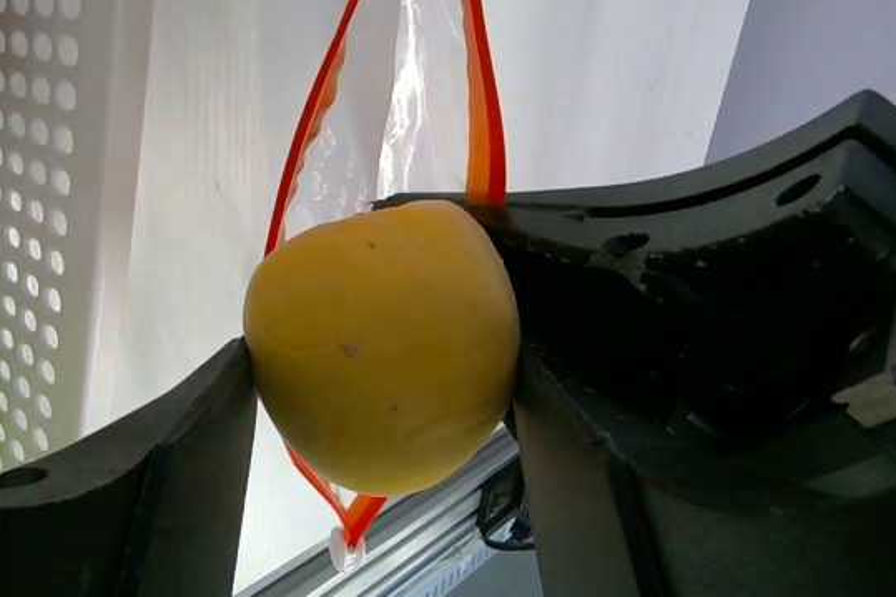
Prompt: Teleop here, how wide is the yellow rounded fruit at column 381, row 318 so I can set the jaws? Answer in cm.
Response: That'd be about 5.3 cm.

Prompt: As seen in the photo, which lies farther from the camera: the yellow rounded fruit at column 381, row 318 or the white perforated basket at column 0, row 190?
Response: The white perforated basket, I'd say.

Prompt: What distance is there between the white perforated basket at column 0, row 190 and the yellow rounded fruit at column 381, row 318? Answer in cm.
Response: I get 14.3 cm.

